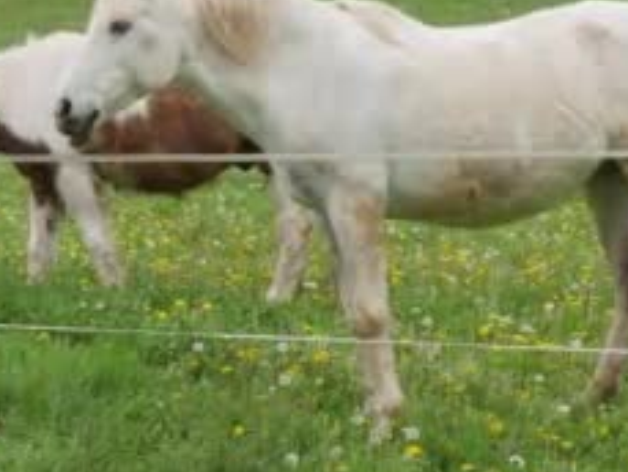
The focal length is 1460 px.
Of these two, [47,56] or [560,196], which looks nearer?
[560,196]

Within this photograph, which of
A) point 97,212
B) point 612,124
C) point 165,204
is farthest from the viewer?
point 165,204

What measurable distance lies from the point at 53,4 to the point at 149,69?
20.3 m

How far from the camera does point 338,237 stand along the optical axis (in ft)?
21.3

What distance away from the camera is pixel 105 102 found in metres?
6.26

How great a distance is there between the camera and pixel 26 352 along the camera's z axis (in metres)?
6.81

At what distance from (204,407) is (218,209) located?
19.8 ft

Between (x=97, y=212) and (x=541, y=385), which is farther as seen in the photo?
(x=97, y=212)

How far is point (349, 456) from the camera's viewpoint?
593 cm

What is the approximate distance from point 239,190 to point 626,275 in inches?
249

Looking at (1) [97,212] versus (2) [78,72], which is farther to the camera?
(1) [97,212]

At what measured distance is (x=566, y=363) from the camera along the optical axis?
768 cm

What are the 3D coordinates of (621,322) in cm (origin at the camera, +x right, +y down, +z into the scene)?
(150, 42, 741)

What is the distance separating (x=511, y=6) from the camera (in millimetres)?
23231

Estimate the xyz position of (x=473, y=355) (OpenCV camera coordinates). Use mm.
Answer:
(797, 600, 7528)

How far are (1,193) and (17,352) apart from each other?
6710 mm

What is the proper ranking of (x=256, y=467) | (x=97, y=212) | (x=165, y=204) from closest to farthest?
(x=256, y=467) → (x=97, y=212) → (x=165, y=204)

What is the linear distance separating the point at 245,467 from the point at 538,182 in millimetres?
1976

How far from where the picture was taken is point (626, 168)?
6.93 meters

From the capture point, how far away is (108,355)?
22.3 ft

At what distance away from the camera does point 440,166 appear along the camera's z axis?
6511mm

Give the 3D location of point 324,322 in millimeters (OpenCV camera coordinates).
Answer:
(57, 480, 8210)

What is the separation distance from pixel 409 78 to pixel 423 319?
2.05 metres
